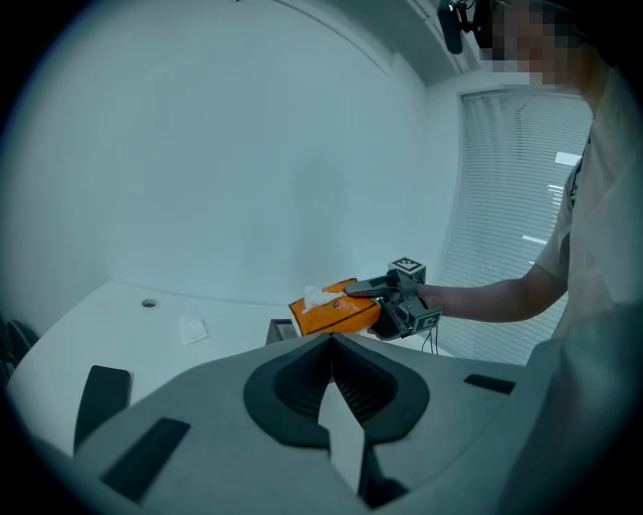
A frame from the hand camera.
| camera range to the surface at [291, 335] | 31.4 cm |
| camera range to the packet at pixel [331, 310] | 25.9 cm |
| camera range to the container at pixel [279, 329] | 32.0 cm |
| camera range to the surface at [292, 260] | 58.9 cm |
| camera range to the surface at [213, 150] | 34.5 cm |
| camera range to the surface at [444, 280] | 70.9 cm |
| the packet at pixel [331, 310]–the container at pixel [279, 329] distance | 14.7 cm |
